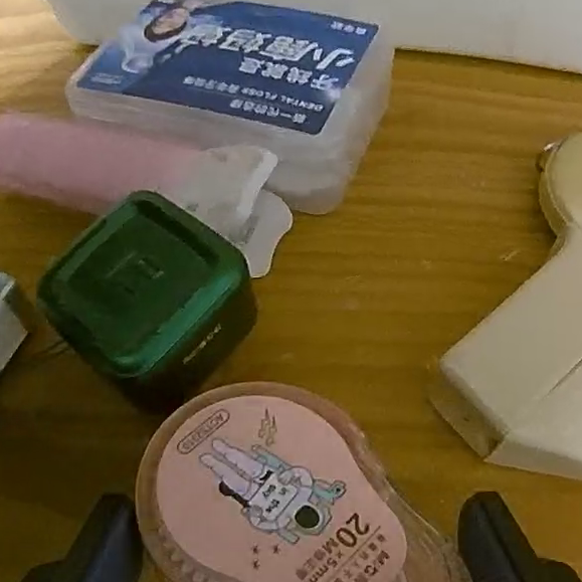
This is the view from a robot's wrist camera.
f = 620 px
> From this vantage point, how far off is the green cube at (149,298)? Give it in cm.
About 12.3 cm.
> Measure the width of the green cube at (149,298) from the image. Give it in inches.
About 1.7 in.
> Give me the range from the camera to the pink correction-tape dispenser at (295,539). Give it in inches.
About 3.9 in.
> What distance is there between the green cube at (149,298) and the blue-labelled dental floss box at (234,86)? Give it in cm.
About 7.2 cm.
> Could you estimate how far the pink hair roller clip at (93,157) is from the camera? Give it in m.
About 0.163 m.
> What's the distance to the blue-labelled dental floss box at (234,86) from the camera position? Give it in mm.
About 160 mm.
